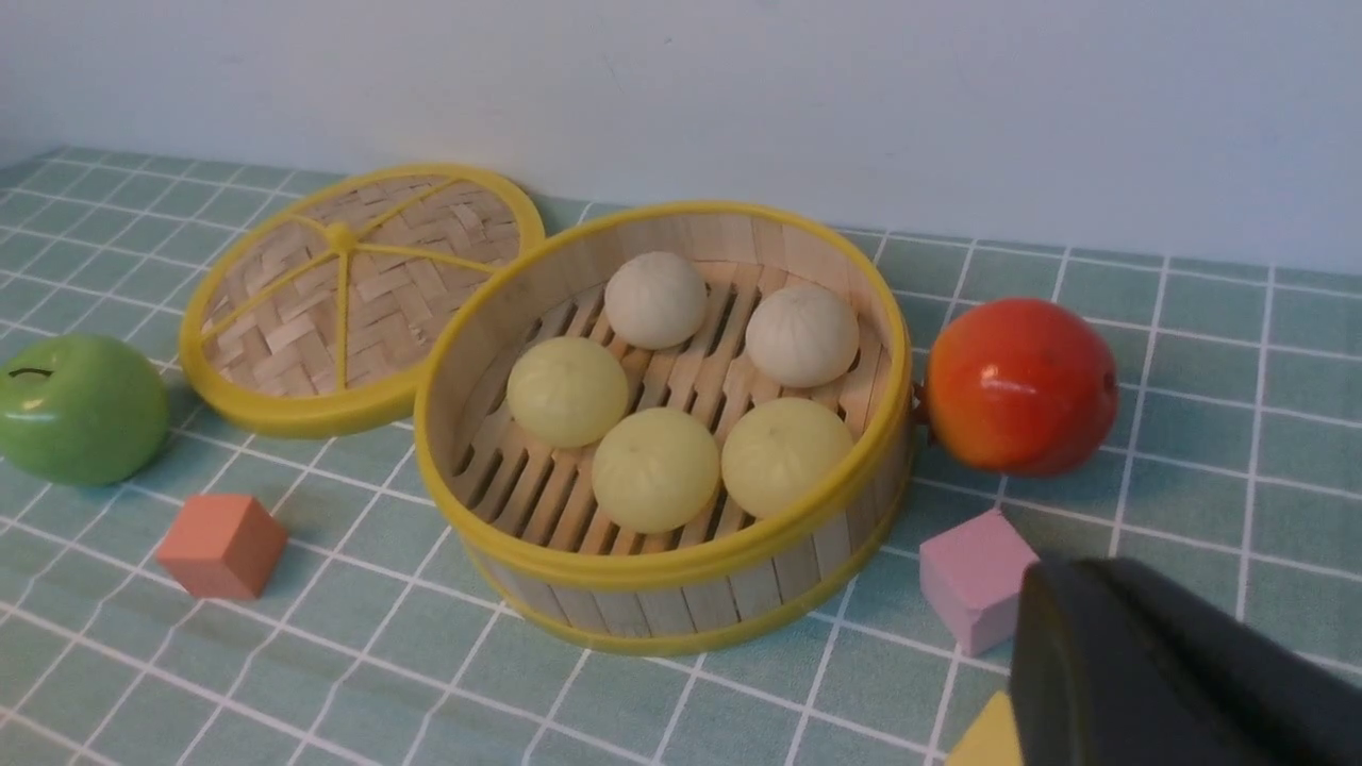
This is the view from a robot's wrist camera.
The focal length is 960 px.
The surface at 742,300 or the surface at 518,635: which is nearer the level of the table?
The surface at 518,635
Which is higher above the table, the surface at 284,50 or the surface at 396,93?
The surface at 284,50
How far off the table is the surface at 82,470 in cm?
About 3 cm
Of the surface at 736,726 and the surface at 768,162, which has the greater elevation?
The surface at 768,162
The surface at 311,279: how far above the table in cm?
About 4 cm
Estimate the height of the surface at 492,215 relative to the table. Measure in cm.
About 4 cm
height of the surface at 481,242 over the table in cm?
About 4 cm
